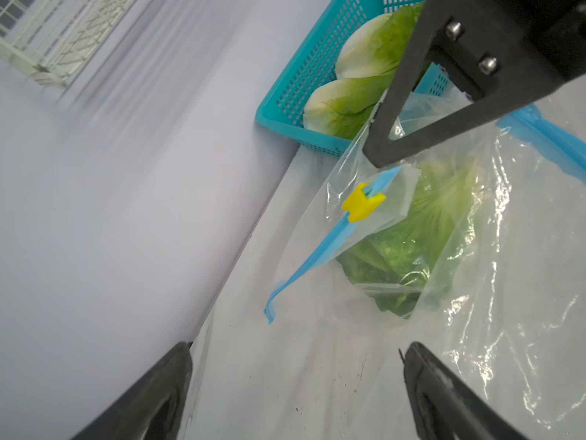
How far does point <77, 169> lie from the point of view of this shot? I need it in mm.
297 millimeters

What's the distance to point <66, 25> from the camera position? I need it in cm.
24.8 centimeters

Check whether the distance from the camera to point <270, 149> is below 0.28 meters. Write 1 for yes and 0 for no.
0

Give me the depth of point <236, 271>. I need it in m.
0.454 meters

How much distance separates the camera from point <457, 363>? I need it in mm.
234 millimeters

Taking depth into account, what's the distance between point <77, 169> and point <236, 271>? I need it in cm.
25.8 centimeters

